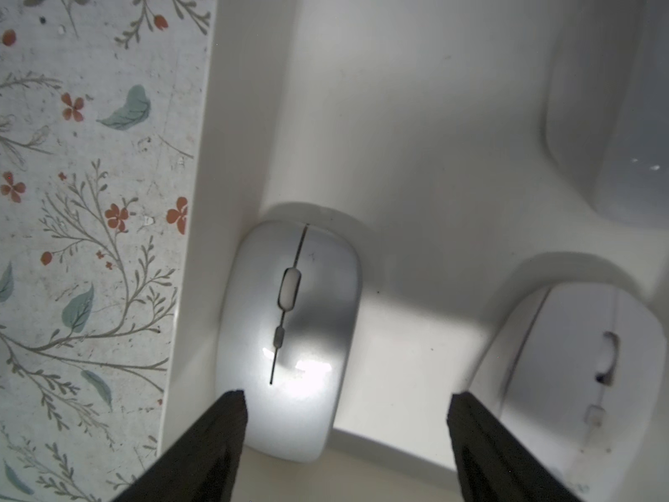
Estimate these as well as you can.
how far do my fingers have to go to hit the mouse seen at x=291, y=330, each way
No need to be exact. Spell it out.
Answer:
Left by twenty-six millimetres, up by eleven millimetres and forward by twenty-four millimetres.
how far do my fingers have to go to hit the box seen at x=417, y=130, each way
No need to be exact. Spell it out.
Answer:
Right by twenty-four millimetres, up by seventy-seven millimetres and forward by fifty-seven millimetres.
